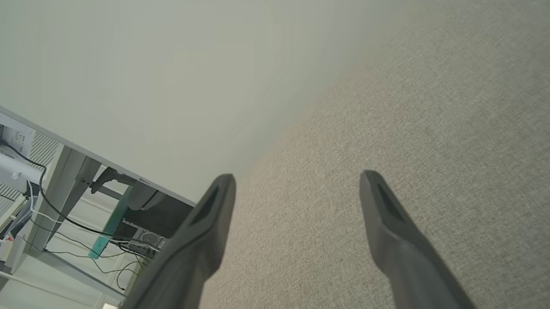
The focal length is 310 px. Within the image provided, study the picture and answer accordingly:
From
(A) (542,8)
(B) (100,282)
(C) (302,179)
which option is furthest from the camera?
(B) (100,282)

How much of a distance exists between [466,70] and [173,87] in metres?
0.74

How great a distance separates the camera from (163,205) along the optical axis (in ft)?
5.89

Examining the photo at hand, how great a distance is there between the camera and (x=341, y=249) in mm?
241

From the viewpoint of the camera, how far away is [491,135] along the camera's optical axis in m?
0.18

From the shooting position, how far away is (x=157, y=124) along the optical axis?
902 mm

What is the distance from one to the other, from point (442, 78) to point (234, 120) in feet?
2.25

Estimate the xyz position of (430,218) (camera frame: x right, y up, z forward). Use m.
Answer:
(0.097, -0.040, 0.189)

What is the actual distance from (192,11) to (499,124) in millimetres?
691

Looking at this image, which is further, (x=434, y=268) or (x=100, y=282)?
(x=100, y=282)

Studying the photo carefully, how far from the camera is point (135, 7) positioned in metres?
0.71

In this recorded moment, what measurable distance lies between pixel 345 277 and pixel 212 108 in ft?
2.33

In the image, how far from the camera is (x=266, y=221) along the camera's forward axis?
14.61 inches

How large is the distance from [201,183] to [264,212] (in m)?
0.69

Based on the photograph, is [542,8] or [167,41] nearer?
[542,8]

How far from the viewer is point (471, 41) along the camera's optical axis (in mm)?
237

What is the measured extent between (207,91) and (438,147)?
0.70 meters

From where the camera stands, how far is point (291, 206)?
0.34m

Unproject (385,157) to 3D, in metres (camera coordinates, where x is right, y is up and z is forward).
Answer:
(0.090, -0.003, 0.249)

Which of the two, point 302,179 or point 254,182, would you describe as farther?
point 254,182

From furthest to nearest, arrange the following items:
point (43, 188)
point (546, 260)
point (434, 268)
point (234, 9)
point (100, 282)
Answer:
point (100, 282) → point (43, 188) → point (234, 9) → point (546, 260) → point (434, 268)

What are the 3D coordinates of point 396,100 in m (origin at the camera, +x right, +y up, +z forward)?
(0.111, 0.049, 0.278)

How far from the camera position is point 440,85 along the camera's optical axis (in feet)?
0.79
